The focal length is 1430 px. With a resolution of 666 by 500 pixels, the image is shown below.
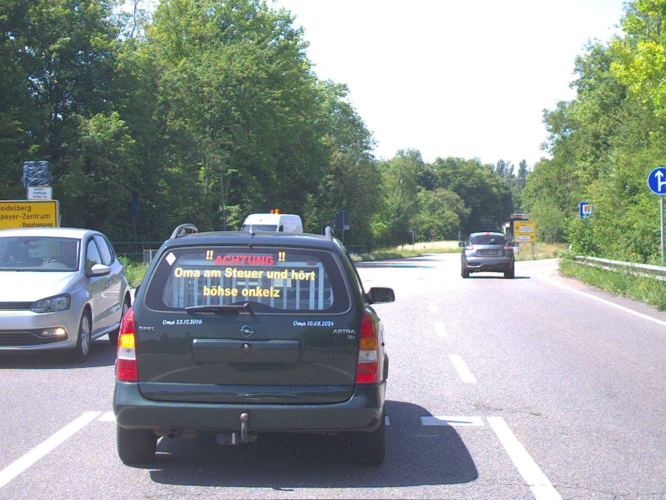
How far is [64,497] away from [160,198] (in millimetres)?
59775

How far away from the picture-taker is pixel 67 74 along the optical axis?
6421 centimetres

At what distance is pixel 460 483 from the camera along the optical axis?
846 cm

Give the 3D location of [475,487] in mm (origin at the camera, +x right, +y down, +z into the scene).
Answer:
(824, 1368, 8279)

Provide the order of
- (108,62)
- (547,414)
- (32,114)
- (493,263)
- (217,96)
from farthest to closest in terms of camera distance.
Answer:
1. (217,96)
2. (108,62)
3. (32,114)
4. (493,263)
5. (547,414)

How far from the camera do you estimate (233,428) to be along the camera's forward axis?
8.02 meters

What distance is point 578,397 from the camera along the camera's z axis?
41.6 feet

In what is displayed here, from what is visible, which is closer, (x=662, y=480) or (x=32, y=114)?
(x=662, y=480)

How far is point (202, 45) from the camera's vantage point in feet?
243

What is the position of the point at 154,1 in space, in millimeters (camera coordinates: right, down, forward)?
(-9001, -12399, 71723)

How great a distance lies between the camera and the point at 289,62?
76439mm

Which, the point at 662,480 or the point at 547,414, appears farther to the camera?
the point at 547,414

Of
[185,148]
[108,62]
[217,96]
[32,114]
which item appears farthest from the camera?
[217,96]

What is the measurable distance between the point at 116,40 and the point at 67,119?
4.22 m

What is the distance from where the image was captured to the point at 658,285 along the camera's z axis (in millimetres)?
28647

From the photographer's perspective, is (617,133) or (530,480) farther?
(617,133)

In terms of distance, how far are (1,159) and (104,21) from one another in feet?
41.8

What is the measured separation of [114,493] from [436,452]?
2.47 meters

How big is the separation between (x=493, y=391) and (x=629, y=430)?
2.60 m

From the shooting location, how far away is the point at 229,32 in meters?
75.0

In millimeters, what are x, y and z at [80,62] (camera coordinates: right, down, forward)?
(-11478, -8481, 64899)

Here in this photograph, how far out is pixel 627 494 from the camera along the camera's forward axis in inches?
321

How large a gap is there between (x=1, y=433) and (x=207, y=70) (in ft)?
212
